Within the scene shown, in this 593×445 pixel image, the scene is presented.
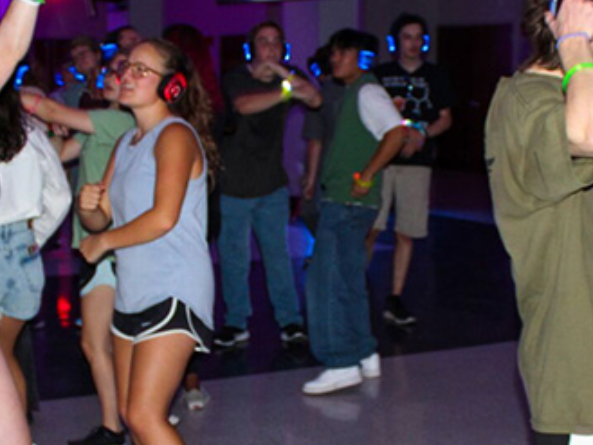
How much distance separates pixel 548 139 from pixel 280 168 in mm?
4212

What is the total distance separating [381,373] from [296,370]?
419 millimetres

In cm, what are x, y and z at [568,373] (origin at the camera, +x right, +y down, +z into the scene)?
(54, 30, 235)

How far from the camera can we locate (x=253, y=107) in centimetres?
556

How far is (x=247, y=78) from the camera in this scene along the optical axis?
6142 mm

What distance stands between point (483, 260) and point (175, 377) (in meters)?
6.19

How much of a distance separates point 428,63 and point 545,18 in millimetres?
4708

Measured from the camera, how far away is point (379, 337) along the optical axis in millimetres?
6552

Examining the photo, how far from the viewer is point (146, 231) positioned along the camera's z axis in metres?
3.21

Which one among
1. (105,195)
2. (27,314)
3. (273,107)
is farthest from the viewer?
(273,107)

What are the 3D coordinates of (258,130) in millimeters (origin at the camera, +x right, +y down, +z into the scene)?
(-198, -476, 6142)

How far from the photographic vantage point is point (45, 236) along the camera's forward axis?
4.00 metres

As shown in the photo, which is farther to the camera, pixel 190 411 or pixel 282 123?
pixel 282 123

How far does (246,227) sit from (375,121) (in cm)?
111

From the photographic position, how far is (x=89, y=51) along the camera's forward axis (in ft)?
22.7

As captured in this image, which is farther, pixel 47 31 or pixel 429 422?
pixel 47 31

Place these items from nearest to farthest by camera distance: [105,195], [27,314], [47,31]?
[105,195] < [27,314] < [47,31]

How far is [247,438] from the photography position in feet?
15.5

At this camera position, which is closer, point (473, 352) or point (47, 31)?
point (473, 352)

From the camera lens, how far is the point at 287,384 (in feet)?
18.2

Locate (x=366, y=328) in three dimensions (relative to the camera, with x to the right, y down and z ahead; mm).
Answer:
(325, 493, 5488)

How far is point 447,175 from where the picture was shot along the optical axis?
16.9 meters

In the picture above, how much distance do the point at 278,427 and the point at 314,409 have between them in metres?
0.30
